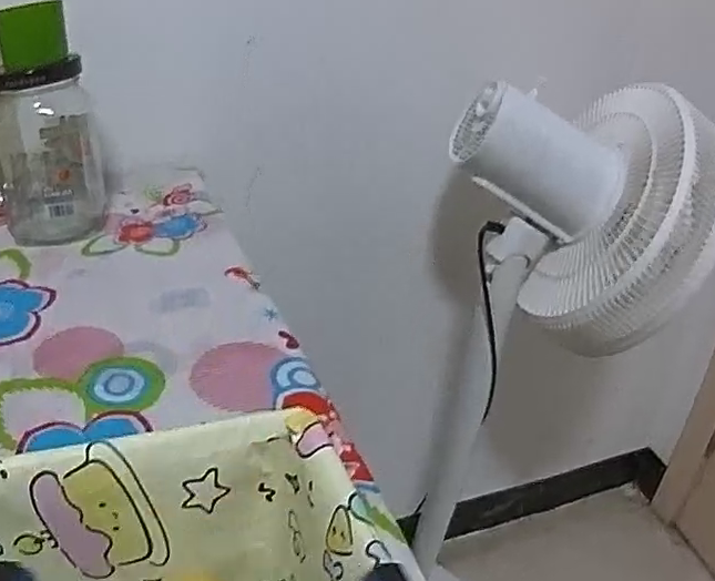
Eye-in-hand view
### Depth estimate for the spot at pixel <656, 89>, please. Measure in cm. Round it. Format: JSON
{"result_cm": 63}

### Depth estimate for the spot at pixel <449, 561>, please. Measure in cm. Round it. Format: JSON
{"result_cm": 114}

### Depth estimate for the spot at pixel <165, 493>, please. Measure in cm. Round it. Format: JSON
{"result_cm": 17}

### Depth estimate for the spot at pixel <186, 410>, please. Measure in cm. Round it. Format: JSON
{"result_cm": 33}

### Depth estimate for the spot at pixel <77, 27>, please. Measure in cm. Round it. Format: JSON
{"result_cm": 56}

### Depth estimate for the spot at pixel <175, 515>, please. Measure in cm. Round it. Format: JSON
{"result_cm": 18}

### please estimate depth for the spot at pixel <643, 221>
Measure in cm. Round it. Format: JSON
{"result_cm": 57}

